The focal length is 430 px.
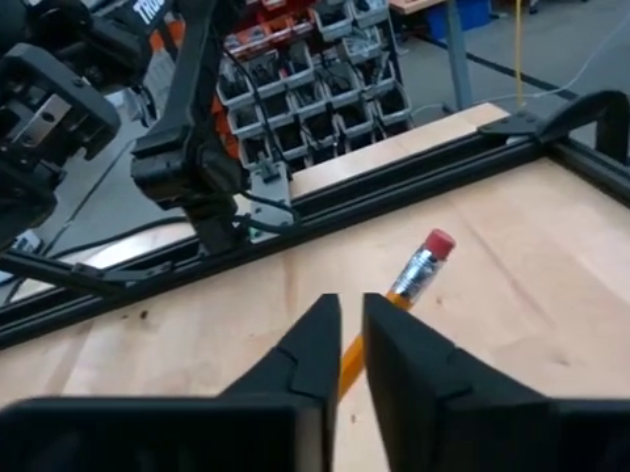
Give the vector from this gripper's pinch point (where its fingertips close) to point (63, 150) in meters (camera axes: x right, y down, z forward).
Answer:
(-0.146, -0.066, 0.119)

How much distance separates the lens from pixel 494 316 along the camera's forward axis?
0.312 m

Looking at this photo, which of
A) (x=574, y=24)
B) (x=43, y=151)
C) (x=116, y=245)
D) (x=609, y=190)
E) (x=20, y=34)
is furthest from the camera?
(x=574, y=24)

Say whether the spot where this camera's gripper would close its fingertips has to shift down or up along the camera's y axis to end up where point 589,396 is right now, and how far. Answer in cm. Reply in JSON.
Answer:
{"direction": "down", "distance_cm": 7.6}

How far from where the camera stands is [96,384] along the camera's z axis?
1.300ft

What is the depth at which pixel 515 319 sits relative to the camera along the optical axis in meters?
0.304

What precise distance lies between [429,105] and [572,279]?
248.6cm

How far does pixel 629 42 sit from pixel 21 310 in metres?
3.225

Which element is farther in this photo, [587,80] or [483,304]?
[587,80]

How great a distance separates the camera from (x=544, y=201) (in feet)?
1.293

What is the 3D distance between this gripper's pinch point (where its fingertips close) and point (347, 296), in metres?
0.275

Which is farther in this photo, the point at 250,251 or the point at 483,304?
the point at 250,251

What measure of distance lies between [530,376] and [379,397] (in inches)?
8.88

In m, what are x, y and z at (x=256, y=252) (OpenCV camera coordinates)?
(-0.065, 0.018, 0.472)

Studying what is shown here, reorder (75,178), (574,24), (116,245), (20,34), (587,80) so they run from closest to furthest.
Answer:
1. (20,34)
2. (116,245)
3. (587,80)
4. (574,24)
5. (75,178)

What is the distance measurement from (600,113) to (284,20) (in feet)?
5.527

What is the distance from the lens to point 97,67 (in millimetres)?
329

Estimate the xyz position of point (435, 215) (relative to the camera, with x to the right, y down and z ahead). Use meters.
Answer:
(0.122, -0.021, 0.433)

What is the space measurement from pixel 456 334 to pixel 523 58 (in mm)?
3100

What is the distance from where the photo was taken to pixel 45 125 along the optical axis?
0.688 feet

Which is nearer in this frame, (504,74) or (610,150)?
(610,150)

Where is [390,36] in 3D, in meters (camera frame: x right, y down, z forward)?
(0.330, -0.878, 1.862)

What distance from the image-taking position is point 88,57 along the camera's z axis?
318 millimetres

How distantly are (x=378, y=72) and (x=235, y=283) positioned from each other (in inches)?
67.65

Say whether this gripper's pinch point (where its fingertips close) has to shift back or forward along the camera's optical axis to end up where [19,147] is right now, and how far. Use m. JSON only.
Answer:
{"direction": "forward", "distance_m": 0.105}

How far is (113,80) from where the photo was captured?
1.119 ft

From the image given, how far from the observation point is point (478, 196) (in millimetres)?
435
